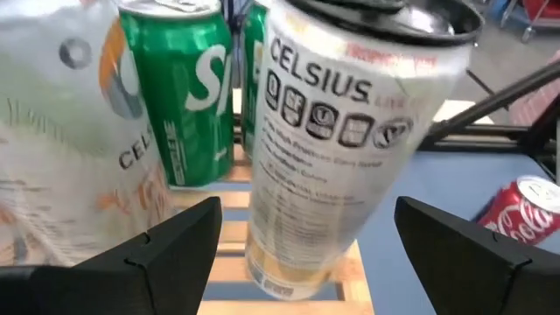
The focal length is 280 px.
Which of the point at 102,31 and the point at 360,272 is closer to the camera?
the point at 102,31

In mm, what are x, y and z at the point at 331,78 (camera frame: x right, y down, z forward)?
(12, -20, 69)

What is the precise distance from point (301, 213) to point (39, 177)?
0.086 meters

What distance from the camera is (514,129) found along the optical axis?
1.830ft

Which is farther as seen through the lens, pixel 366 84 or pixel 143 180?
pixel 143 180

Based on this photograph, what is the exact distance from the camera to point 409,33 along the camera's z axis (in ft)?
0.213

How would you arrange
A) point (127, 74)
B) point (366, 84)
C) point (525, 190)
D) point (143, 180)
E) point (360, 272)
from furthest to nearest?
point (525, 190) > point (360, 272) > point (143, 180) > point (127, 74) > point (366, 84)

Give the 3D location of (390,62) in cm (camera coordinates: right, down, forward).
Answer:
(2.5, -2.3, 6.6)

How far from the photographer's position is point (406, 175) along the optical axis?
481 mm

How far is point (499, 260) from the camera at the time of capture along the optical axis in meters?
0.062

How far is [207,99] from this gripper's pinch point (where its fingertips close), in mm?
97

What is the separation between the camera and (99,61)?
0.260 feet

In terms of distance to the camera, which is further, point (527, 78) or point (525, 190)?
point (527, 78)

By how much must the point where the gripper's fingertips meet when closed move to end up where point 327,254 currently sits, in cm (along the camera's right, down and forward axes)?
(1.0, 2.2, 1.4)

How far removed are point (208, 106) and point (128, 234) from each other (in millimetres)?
85

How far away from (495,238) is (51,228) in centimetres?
14.3

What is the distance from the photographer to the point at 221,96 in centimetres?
17.6

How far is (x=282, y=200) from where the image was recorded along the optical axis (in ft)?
0.341

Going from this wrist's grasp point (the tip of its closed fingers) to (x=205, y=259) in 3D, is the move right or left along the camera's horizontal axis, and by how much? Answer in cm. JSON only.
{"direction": "left", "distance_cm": 3.4}

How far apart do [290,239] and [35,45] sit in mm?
100

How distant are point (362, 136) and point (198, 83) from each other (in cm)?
11.2

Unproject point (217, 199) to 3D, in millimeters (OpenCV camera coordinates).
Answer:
(-24, 15, 103)

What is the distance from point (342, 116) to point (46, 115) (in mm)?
80

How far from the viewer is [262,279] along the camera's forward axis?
151mm

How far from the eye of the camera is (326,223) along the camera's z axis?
10.6 cm

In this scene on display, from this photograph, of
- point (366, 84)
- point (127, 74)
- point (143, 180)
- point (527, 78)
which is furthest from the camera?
point (527, 78)

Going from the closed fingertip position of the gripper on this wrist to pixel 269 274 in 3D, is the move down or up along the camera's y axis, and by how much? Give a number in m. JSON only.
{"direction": "down", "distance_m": 0.039}
